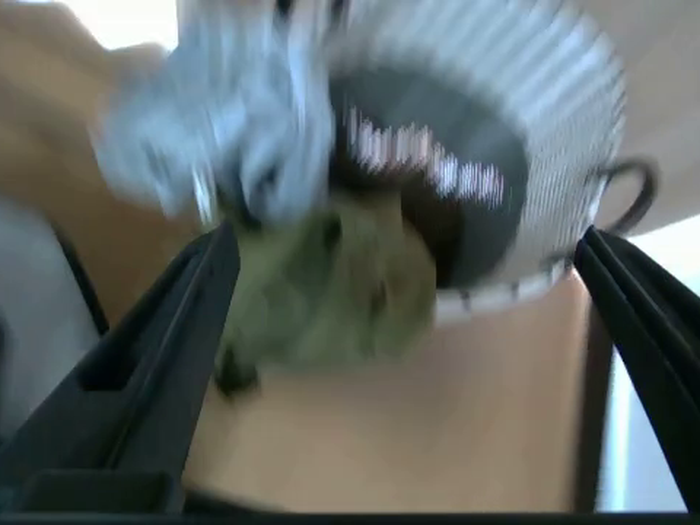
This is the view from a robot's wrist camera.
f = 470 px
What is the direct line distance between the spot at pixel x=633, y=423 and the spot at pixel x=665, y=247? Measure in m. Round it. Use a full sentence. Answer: The distance of the spot at pixel x=633, y=423 from the spot at pixel x=665, y=247 is about 0.36m.
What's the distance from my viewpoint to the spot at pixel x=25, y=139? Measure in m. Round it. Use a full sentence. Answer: The spot at pixel x=25, y=139 is at a depth of 0.73m.
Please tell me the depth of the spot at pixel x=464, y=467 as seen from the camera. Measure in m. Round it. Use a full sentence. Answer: The estimated depth of the spot at pixel x=464, y=467 from the camera is 0.86m.
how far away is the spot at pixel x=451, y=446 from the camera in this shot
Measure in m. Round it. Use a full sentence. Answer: The spot at pixel x=451, y=446 is at a depth of 0.87m.
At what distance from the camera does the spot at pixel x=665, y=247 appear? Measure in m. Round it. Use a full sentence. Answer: Measured from the camera, the spot at pixel x=665, y=247 is 0.92m away.
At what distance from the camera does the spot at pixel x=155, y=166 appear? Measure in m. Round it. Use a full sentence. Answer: The scene depth at the spot at pixel x=155, y=166 is 0.36m.
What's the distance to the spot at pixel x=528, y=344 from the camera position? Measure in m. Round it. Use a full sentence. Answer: The estimated depth of the spot at pixel x=528, y=344 from the camera is 0.95m.
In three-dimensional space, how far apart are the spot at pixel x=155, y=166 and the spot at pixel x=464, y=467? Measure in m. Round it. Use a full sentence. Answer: The estimated distance from the spot at pixel x=464, y=467 to the spot at pixel x=155, y=166 is 0.76m.
